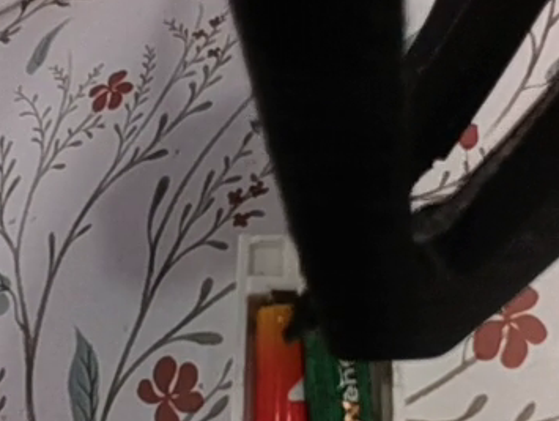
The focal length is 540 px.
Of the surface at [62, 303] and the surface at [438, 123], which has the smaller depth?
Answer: the surface at [438, 123]
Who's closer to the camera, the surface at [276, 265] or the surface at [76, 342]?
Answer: the surface at [276, 265]
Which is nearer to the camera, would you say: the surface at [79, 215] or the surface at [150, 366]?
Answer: the surface at [150, 366]
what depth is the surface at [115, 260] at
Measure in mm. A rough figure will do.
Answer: roughly 125 mm
